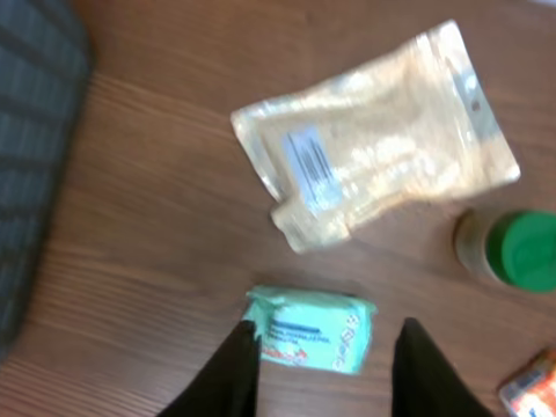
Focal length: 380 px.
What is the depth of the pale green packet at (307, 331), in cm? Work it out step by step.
Real size: about 6.9 cm
Opposite edges: (302, 366), (313, 291)
Size in pixels = sqrt((313 - 302)^2 + (366 - 291)^2) = 76 px
Distance = focal length * real size / size in pixels = 380 * 6.9 / 76 = 34.5 cm
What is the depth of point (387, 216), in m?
0.373
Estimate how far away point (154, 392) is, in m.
0.362
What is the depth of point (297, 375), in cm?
37.1
